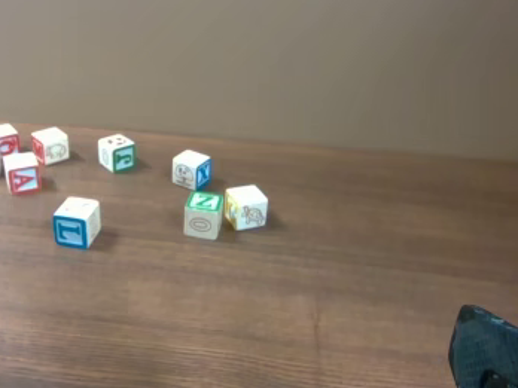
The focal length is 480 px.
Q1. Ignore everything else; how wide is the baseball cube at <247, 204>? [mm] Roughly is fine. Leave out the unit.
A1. 39

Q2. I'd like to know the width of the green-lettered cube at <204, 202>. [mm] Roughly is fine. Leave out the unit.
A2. 32

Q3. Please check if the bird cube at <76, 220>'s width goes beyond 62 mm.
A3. no

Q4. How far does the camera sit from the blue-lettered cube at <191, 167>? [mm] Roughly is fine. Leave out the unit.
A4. 505

